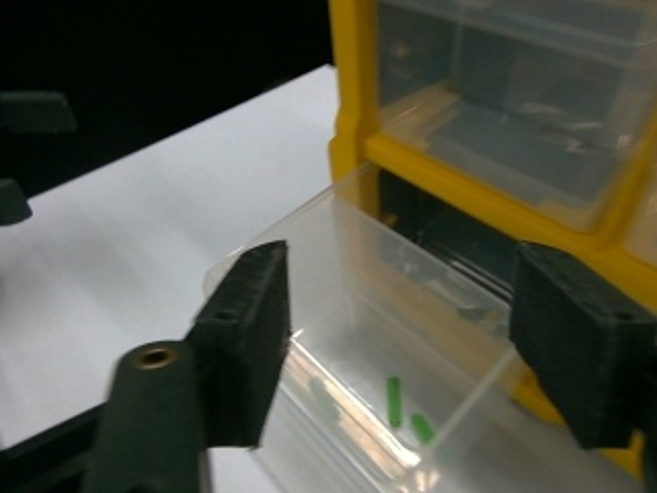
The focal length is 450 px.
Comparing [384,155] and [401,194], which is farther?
[401,194]

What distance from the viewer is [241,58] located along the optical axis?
0.877 m

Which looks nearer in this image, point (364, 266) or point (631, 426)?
point (631, 426)

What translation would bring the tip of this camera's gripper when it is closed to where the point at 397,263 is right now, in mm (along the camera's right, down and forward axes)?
(17, 2, 107)

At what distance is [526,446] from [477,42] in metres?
0.196

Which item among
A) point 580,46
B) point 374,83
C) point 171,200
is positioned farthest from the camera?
point 171,200

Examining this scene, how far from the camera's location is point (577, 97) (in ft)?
0.455

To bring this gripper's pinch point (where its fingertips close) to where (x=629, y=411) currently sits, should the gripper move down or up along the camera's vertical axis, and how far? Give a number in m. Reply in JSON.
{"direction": "down", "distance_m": 0.021}

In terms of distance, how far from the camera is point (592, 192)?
151mm

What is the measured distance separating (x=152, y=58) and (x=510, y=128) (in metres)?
0.751

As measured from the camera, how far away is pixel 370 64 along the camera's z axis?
19.9cm

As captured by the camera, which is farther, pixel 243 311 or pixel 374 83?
pixel 374 83

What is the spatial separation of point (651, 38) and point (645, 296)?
87 mm

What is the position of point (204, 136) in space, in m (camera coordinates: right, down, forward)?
(-0.130, -0.116, 0.484)

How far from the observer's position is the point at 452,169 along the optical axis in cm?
19.7

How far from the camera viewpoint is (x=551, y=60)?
14.0 centimetres

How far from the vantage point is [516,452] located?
0.729ft

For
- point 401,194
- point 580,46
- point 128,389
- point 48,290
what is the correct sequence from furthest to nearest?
1. point 48,290
2. point 401,194
3. point 580,46
4. point 128,389

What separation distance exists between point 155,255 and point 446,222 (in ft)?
0.742

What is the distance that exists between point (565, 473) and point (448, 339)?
86 millimetres

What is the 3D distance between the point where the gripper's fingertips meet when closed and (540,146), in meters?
0.088

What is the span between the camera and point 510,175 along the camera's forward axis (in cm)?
17.5

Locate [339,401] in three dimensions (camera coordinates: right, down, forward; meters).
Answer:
(0.004, 0.052, 0.150)

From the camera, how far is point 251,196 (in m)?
0.402

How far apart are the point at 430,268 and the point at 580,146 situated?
7.9 cm

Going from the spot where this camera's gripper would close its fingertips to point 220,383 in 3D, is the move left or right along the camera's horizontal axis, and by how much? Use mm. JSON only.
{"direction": "left", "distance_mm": 35}

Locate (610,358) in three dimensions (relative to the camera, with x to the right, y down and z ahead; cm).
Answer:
(4.4, 1.7, 6.6)
